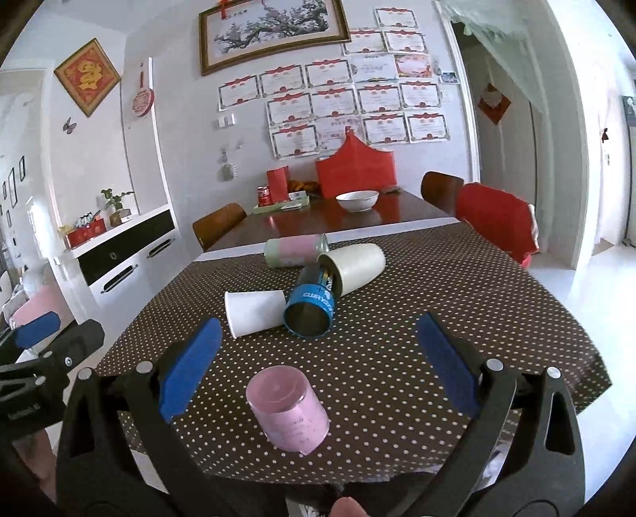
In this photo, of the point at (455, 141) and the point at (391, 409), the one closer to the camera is the point at (391, 409).
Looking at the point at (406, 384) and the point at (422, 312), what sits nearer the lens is the point at (406, 384).
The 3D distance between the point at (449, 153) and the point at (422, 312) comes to 1.42 meters.
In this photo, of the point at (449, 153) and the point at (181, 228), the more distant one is the point at (181, 228).
